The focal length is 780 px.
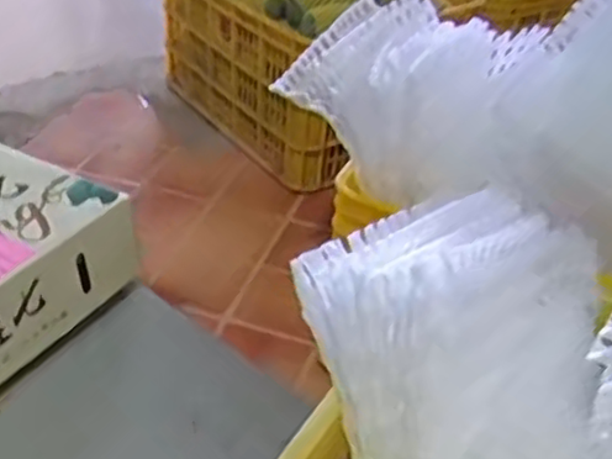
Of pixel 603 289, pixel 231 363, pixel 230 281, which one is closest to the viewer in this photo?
pixel 603 289

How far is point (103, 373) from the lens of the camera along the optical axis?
84.8cm

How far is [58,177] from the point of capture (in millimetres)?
954

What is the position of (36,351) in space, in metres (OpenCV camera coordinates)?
(-0.312, 0.140, 0.870)

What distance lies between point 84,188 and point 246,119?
2.013 ft

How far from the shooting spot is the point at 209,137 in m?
1.627

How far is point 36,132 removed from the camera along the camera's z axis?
1618 mm

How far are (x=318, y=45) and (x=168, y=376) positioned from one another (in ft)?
1.573

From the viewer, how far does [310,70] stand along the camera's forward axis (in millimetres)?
963

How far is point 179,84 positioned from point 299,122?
0.426 metres

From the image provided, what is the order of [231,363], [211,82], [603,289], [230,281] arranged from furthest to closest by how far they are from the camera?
1. [211,82]
2. [230,281]
3. [231,363]
4. [603,289]

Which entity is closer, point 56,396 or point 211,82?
point 56,396

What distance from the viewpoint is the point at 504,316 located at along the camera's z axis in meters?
0.668

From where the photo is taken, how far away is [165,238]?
1.399 meters

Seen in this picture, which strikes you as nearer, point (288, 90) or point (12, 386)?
point (12, 386)

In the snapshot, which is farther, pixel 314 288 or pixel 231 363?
pixel 231 363

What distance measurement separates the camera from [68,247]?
0.867 meters

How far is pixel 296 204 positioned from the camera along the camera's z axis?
4.566ft

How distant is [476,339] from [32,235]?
517 mm

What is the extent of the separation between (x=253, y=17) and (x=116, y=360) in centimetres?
76.6

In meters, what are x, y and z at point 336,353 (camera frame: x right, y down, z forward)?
(0.025, 0.103, 0.651)

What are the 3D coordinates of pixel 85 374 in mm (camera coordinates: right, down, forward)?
(-246, 162, 846)

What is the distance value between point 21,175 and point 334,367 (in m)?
0.529
